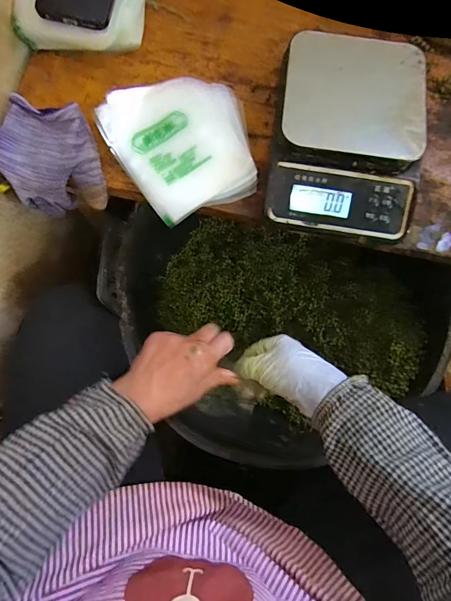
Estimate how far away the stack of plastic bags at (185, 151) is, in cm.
40.6
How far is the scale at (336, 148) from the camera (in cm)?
40.3
